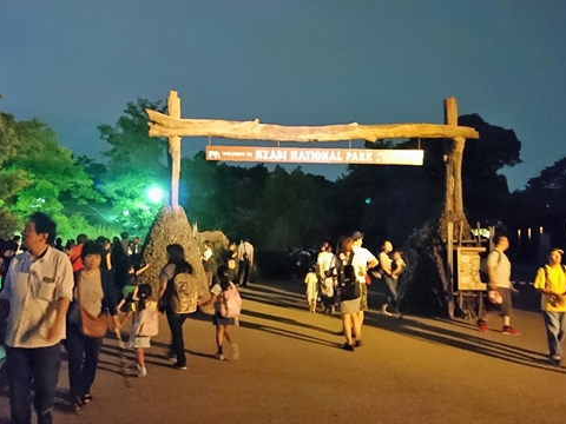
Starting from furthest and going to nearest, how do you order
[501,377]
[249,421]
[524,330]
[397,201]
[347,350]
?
[397,201] > [524,330] > [347,350] > [501,377] > [249,421]

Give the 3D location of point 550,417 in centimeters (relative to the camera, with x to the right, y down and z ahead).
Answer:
(287, 221, 701)

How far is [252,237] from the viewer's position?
44986mm

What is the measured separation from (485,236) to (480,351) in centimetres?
474

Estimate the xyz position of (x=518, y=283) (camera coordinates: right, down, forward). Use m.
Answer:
(8.27, 2.51, 22.91)

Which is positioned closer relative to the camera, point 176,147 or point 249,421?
point 249,421

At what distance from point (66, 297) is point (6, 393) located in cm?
282

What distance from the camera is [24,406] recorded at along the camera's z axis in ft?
16.8

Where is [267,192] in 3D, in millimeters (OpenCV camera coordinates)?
(-1175, -1430, 47174)

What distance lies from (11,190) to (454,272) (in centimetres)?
1752

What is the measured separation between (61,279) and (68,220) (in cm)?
2433

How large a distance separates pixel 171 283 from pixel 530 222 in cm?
2975

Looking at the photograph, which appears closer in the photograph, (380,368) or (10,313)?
(10,313)

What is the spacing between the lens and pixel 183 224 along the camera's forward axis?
13.5 metres

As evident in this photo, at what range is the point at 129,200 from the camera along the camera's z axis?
30.1 m

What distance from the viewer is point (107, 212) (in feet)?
115

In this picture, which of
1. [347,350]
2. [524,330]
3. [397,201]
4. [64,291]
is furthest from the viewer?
[397,201]

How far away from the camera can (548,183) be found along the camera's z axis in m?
54.4

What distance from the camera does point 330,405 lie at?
7209 mm

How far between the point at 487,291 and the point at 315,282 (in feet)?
14.5

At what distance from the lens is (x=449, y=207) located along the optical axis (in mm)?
14522

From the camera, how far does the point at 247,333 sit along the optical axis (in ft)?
39.2

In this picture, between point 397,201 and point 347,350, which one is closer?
point 347,350
